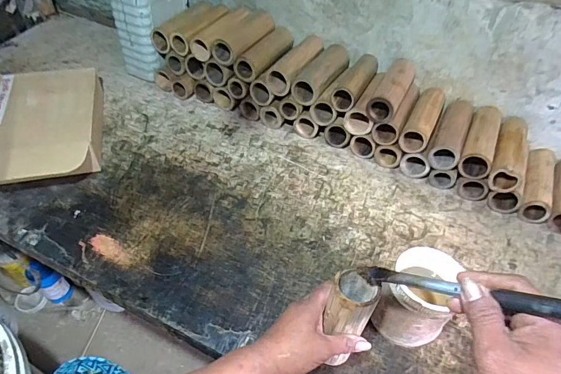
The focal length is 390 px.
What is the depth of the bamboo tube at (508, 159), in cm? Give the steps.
Edges: (518, 117), (503, 193)
Real size ≈ 14.7 cm
Size in the image = √((518 − 503)² + (193 − 117)²) = 77 px
Depth = focal length × real size ÷ size in the image = 390 × 14.7 ÷ 77 = 74.5 cm
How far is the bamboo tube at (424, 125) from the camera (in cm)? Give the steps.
Edges: (435, 88), (408, 153)
Real size ≈ 14.5 cm
Size in the image = √((435 − 408)² + (153 − 88)²) = 70 px
Depth = focal length × real size ÷ size in the image = 390 × 14.5 ÷ 70 = 80.8 cm
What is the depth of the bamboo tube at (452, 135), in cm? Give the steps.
Edges: (462, 100), (438, 170)
Real size ≈ 15.0 cm
Size in the image = √((462 − 438)² + (170 − 100)²) = 74 px
Depth = focal length × real size ÷ size in the image = 390 × 15.0 ÷ 74 = 79.1 cm
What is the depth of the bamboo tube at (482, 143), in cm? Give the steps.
Edges: (493, 107), (471, 179)
Real size ≈ 14.9 cm
Size in the image = √((493 − 471)² + (179 − 107)²) = 75 px
Depth = focal length × real size ÷ size in the image = 390 × 14.9 ÷ 75 = 77.5 cm
